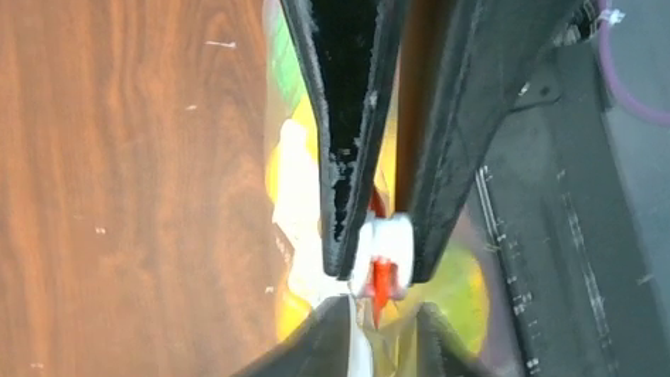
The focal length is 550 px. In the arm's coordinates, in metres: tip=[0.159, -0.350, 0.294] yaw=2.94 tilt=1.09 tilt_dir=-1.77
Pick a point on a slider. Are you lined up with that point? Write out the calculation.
Slider: pixel (385, 255)
Going straight down, the gripper lands at: (380, 311)
Error right in the image: about 0.002 m
Error up in the image: about 0.005 m
Image right, in the arm's axes = (cos(yaw), sin(yaw)) = (cos(2.94), sin(2.94)) = (-0.980, 0.200)
Image up, in the arm's axes = (-sin(yaw), cos(yaw)) = (-0.200, -0.980)
Move = error right * image right + error up * image up = 0.002 * (-0.980, 0.200) + 0.005 * (-0.200, -0.980) = (-0.003, -0.004) m
New position = tip + move = (0.159, -0.350) + (-0.003, -0.004) = (0.156, -0.354) m
Distance to move = sqrt((-0.003)^2 + (-0.004)^2) = 0.005 m
Lined up (within 0.02 m)? 0.005 < 0.02, so yes
